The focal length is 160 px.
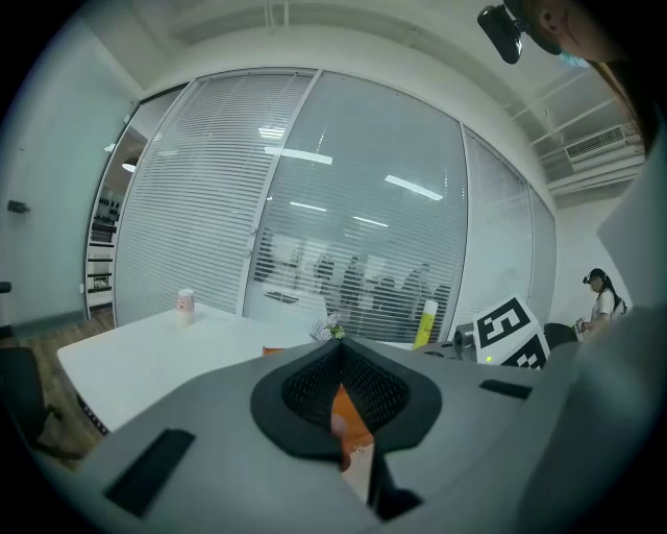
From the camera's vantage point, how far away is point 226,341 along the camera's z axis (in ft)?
1.32

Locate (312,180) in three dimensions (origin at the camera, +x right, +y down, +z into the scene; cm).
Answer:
(-10.5, -37.9, 65.8)

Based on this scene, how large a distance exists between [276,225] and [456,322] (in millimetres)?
1080

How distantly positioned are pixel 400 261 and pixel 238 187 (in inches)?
32.67

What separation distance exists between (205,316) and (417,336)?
2.885ft

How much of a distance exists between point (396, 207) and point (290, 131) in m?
0.65

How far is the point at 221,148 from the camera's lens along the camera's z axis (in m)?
0.59

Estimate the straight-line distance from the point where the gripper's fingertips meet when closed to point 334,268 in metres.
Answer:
0.56

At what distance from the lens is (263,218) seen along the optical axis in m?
0.63

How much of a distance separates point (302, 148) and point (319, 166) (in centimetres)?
13.1

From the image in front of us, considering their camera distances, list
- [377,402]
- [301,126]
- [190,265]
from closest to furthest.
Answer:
[377,402]
[190,265]
[301,126]

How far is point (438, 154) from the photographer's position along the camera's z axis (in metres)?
0.74

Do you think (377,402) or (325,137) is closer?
(377,402)

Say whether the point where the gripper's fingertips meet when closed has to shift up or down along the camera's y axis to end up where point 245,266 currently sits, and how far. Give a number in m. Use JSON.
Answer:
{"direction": "up", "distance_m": 0.046}

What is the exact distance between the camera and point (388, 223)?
700 millimetres

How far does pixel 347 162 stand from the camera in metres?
0.68

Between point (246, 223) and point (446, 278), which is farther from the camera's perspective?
point (446, 278)

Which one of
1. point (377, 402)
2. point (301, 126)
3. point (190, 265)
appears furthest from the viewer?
point (301, 126)

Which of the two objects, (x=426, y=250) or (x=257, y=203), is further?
(x=426, y=250)

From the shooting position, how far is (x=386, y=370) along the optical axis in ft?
0.22

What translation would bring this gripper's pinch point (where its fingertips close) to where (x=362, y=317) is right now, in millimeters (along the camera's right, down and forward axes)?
(114, 188, 581)

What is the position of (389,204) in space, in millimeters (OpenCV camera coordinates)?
(256, -284, 700)

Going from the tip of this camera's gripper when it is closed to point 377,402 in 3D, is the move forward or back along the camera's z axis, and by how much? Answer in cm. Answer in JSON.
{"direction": "back", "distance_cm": 4.5}

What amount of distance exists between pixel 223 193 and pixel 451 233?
1175 millimetres

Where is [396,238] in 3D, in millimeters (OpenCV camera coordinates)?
(287, -124, 705)

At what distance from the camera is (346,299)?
0.68 meters

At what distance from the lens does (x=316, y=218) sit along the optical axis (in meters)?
0.66
